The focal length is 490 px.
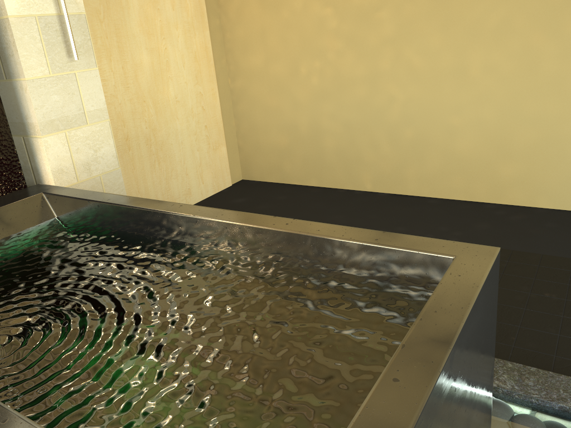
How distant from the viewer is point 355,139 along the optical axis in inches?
158

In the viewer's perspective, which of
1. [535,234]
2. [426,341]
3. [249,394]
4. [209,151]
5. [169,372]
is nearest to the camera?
[426,341]

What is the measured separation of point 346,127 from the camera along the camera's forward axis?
13.1 ft

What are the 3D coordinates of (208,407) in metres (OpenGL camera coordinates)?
(-0.16, -0.42, -1.03)

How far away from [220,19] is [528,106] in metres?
2.59

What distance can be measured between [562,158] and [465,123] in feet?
2.15

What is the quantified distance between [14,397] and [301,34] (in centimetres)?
342

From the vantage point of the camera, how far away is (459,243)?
1362mm

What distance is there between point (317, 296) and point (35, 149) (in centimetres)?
211

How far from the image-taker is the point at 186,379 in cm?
111

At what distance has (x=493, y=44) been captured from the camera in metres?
3.23

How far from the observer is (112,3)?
3.36 meters

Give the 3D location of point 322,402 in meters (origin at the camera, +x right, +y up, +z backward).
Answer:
(0.07, -0.40, -1.01)

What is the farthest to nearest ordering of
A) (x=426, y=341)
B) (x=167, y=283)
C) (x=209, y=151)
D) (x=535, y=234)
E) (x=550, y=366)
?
(x=209, y=151)
(x=535, y=234)
(x=550, y=366)
(x=167, y=283)
(x=426, y=341)

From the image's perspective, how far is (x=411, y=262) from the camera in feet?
4.49

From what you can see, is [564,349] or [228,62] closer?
[564,349]

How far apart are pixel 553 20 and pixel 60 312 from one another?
3123 mm

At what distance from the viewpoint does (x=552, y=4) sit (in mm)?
2980

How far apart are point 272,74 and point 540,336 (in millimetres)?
2935

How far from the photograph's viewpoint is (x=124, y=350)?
1.24 metres

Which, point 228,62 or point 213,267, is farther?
point 228,62

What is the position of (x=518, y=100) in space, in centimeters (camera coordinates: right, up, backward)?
(154, 70, -326)

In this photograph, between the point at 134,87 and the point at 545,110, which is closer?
the point at 545,110
